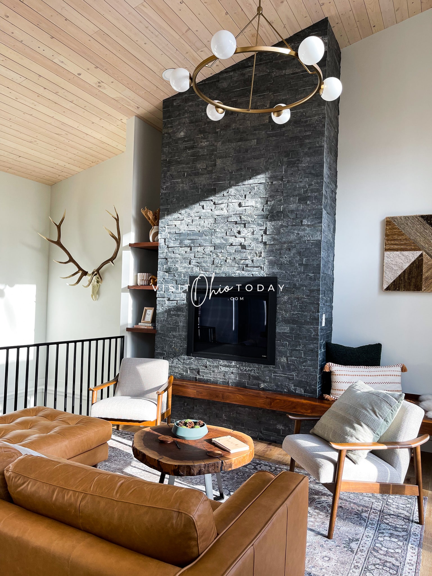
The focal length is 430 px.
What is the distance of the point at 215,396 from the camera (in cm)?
418

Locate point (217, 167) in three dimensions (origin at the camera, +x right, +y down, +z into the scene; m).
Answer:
(0.01, -1.23, 4.43)

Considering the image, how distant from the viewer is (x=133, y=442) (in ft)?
8.60

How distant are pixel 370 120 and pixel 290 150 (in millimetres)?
978

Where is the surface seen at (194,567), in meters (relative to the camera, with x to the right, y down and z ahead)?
(-0.06, 0.72, 1.12)

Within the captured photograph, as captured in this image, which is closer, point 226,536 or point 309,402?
point 226,536

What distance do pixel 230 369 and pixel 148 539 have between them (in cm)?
314

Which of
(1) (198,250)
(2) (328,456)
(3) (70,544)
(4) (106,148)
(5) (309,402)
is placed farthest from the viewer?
(4) (106,148)

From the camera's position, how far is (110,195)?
240 inches

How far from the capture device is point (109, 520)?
1.21 meters

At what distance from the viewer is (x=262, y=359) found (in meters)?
4.15

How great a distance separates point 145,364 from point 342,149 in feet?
9.69

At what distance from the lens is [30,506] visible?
1.36m

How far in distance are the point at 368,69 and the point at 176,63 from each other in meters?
1.92

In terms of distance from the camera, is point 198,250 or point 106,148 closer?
point 198,250

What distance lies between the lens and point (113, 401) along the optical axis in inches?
147

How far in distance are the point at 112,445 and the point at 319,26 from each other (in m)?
4.21

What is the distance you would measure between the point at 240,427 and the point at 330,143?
114 inches

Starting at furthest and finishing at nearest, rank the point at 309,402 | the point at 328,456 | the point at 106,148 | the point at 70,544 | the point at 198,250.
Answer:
the point at 106,148 > the point at 198,250 > the point at 309,402 > the point at 328,456 > the point at 70,544

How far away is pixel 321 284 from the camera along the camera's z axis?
394cm

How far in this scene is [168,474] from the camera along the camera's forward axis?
90.8 inches

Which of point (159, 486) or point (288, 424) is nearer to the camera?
point (159, 486)

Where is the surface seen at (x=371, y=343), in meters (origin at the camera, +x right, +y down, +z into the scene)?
(1.53, 0.54, 4.24)
